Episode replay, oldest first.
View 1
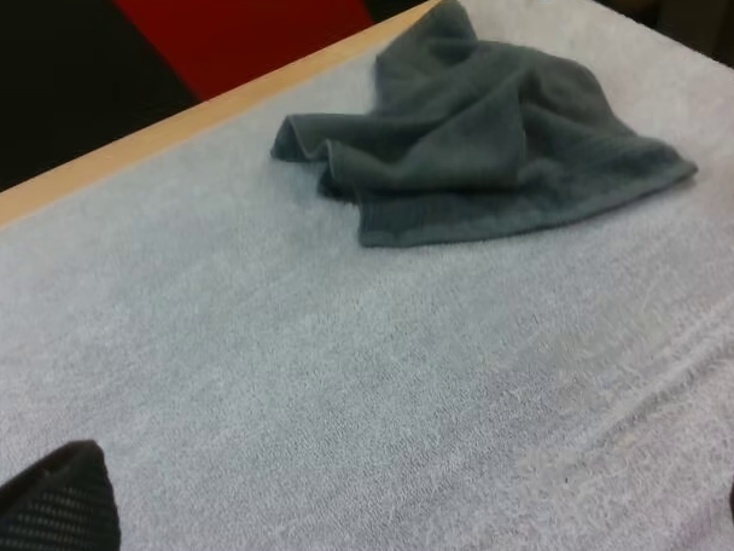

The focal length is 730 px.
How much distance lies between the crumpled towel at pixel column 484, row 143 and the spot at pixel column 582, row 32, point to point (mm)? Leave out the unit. 231
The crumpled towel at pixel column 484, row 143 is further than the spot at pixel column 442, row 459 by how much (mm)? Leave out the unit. 166
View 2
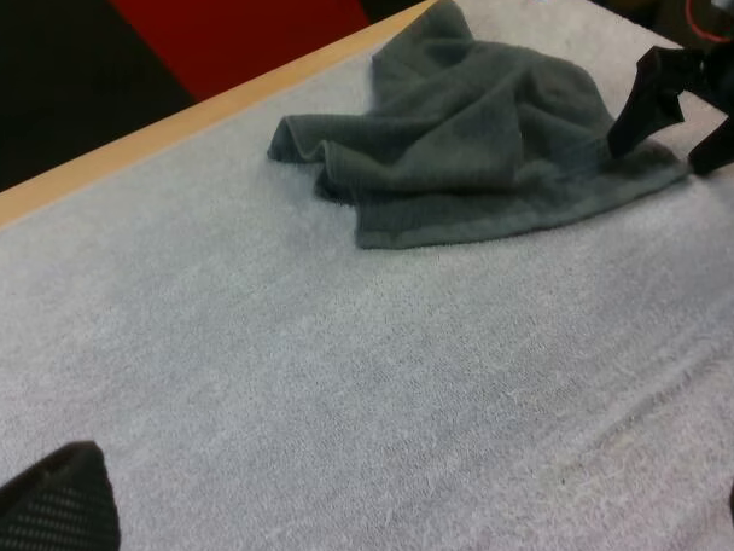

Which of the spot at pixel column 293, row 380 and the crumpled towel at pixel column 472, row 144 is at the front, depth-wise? spot at pixel column 293, row 380
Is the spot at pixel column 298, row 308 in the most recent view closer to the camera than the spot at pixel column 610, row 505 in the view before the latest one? no
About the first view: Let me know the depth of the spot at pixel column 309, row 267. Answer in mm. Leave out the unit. 546
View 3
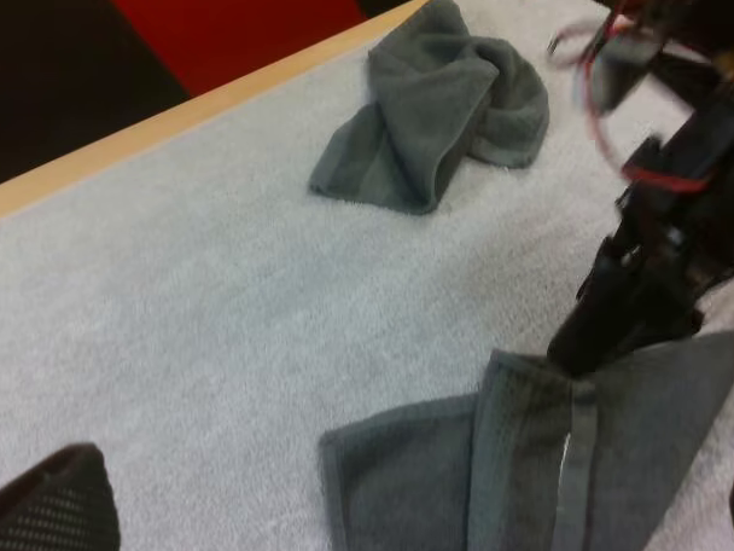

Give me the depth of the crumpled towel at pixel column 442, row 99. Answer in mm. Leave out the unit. 622
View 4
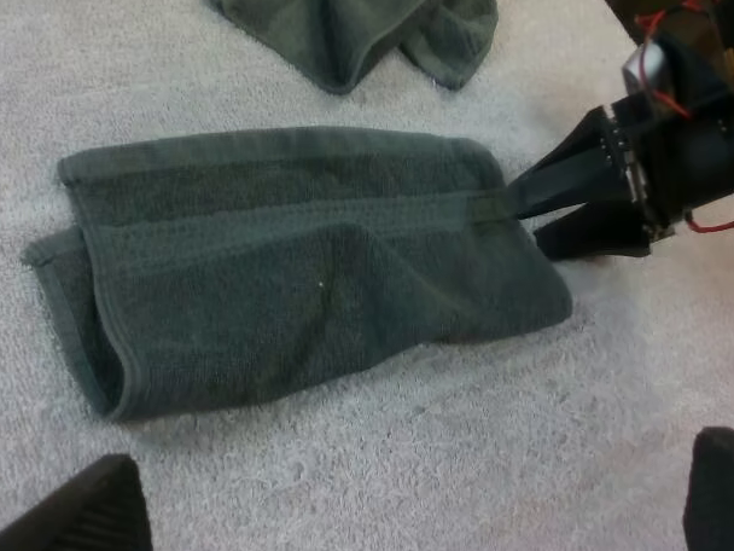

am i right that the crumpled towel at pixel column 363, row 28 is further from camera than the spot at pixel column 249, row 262 yes
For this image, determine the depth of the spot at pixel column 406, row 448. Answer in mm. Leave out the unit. 380
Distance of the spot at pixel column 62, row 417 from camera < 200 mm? no
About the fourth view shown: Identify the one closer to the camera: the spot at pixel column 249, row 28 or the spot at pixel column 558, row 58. spot at pixel column 249, row 28
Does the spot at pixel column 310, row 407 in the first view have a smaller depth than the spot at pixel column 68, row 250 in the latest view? no
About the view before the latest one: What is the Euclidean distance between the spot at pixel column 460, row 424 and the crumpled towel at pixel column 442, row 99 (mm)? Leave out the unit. 296
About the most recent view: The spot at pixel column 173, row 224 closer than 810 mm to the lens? yes
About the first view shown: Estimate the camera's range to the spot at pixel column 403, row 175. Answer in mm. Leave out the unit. 586
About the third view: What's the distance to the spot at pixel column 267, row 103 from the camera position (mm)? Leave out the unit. 676
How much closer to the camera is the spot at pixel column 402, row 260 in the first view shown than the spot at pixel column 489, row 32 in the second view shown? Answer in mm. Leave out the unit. 208
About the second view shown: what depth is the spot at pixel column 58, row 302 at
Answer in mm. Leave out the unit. 537
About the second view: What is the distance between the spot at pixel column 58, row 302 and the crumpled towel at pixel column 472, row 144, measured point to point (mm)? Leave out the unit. 339
